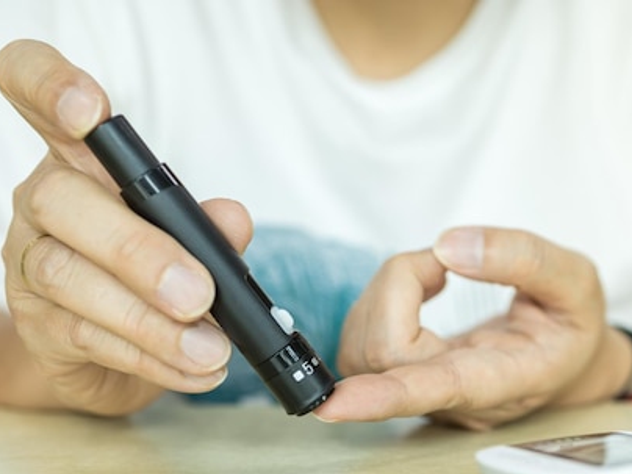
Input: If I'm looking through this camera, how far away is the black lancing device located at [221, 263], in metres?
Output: 0.497 metres
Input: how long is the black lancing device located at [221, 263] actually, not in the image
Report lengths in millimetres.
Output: 107 millimetres
